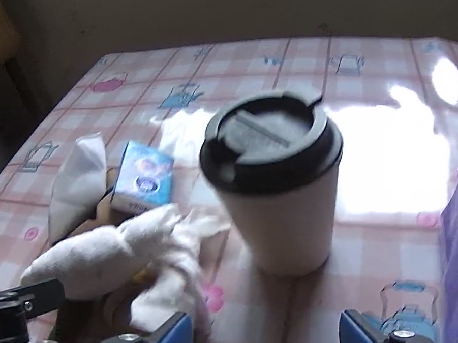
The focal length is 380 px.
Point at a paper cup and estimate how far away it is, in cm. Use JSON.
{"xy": [275, 186], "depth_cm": 19.8}
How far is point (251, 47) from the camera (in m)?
0.563
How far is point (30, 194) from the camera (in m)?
0.400
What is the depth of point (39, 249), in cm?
34.2
